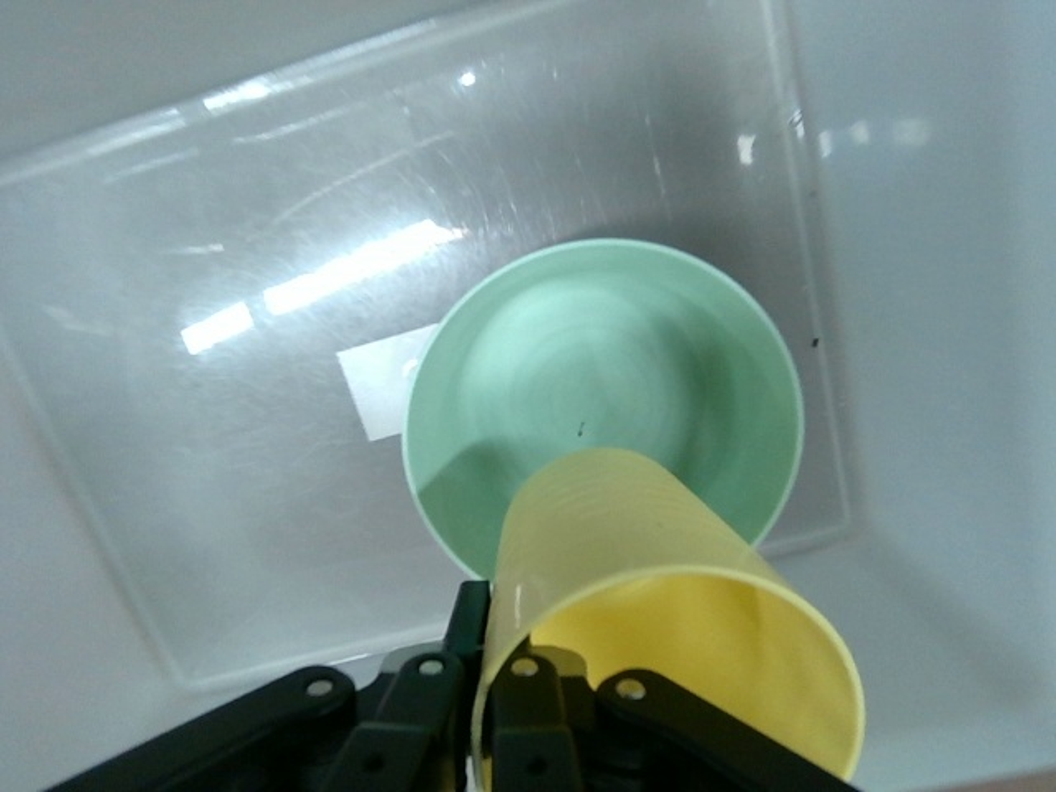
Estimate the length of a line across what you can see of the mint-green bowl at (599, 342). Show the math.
Actual span: about 12.4 cm
Edge pixels: (406, 425), (796, 376)
Span in the image = sqrt((796 - 406)^2 + (425 - 376)^2) = 393 px
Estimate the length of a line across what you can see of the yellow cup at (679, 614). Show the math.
Actual span: about 6.7 cm
Edge pixels: (489, 620), (817, 611)
Span in the image = sqrt((817 - 489)^2 + (620 - 611)^2) = 328 px
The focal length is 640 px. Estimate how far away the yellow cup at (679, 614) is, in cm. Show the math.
Depth = focal length * actual span / span in the image = 640 * 6.7 / 328 = 13.1 cm
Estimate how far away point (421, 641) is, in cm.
27.0
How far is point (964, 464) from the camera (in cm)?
17.9
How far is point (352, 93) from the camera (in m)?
0.207
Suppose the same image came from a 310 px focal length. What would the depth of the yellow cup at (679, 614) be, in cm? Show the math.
Depth = focal length * actual span / span in the image = 310 * 6.7 / 328 = 6.3 cm
